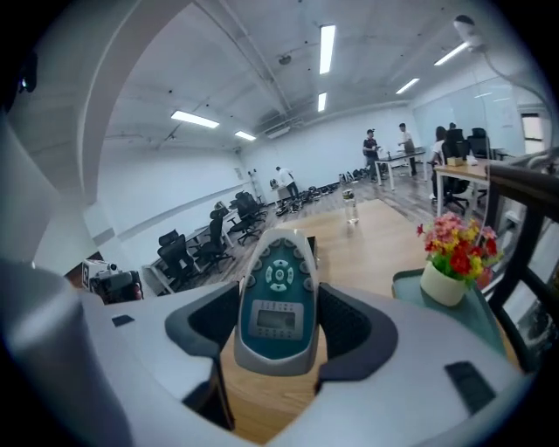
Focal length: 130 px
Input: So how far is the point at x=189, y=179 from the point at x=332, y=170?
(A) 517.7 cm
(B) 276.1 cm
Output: A
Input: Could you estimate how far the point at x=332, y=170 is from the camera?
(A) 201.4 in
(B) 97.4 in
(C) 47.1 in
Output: A
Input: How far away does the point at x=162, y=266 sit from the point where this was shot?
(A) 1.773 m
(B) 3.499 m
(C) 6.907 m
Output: A
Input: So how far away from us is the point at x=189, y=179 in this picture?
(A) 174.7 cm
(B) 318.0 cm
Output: B
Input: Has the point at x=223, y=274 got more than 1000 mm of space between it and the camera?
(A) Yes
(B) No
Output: A
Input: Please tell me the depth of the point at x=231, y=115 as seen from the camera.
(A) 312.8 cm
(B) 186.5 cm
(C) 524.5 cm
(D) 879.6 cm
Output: A
